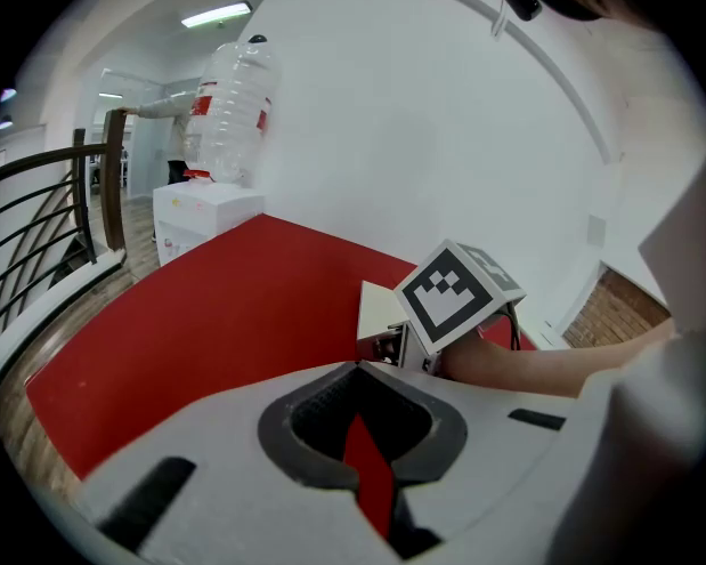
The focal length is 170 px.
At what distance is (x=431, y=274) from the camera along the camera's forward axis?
0.121 metres

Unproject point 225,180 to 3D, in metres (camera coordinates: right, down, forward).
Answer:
(-0.422, -0.333, 0.439)

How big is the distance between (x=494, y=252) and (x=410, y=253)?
465 mm

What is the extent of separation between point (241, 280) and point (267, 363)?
179mm

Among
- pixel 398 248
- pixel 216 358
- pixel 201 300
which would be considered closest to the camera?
pixel 216 358

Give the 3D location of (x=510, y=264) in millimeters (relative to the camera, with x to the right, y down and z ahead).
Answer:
(863, -96, 744)

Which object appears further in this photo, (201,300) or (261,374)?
(201,300)

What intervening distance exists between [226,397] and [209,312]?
21.5 cm

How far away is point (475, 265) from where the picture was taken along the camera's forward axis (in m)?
0.098

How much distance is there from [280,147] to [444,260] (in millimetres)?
715

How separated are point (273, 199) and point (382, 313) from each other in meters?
0.606

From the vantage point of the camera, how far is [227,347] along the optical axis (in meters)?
0.183

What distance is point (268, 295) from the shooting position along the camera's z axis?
28.9 centimetres

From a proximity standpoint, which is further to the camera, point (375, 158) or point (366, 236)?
point (366, 236)

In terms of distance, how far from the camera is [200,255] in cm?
29.7

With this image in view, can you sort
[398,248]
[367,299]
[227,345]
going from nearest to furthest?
[227,345]
[367,299]
[398,248]

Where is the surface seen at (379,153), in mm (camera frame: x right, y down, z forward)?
(95, -471, 534)

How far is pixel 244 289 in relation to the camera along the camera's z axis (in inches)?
10.91

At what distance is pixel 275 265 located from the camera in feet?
1.217

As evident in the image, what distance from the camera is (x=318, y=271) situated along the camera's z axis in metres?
0.417

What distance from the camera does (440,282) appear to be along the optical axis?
0.114 metres

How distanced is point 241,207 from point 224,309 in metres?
0.408

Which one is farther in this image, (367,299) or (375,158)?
(375,158)
